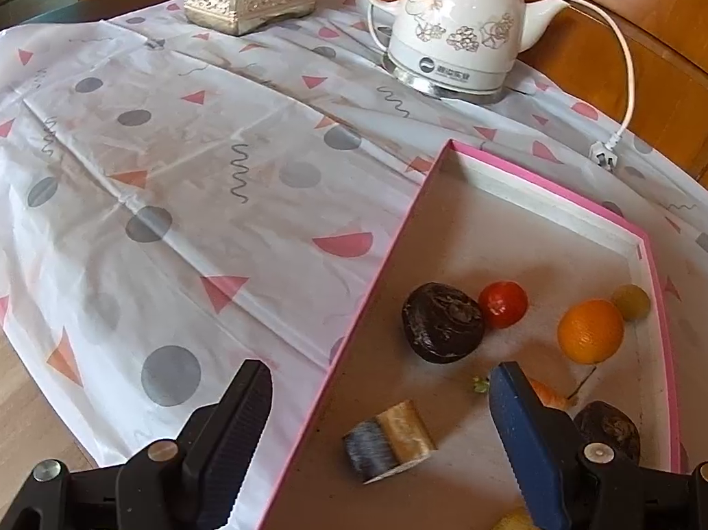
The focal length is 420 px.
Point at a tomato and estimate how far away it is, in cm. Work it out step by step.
Location: (503, 303)
Endpoints: (495, 282), (514, 324)
Span in pixels = √((514 - 495)² + (324 - 282)²) = 46 px
Physical span ≈ 2.5 cm
Depth = focal length · physical span / span in pixels = 420 · 2.5 / 46 = 22.8 cm
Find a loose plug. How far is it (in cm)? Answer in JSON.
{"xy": [606, 153], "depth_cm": 40.8}
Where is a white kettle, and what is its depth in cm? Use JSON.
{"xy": [454, 31], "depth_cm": 38.7}
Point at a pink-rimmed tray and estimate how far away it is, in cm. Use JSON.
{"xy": [365, 303], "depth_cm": 19.4}
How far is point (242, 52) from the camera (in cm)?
42.5
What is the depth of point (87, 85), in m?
0.329
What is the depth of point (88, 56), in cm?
37.1
